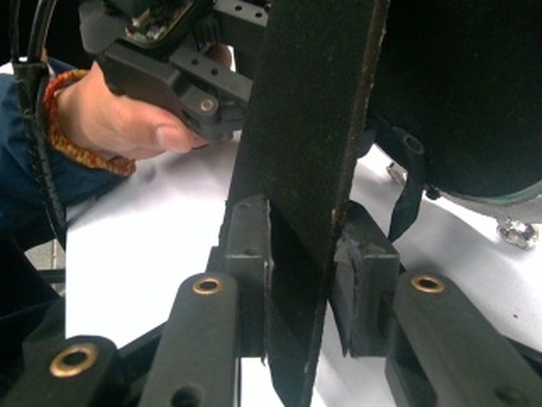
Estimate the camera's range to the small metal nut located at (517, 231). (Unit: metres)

0.140 m

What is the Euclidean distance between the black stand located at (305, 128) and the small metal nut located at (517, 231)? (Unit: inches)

4.1 in

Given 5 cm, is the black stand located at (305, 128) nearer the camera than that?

Nope

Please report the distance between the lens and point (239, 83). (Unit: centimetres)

16.0 cm

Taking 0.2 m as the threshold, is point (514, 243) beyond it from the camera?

Nope

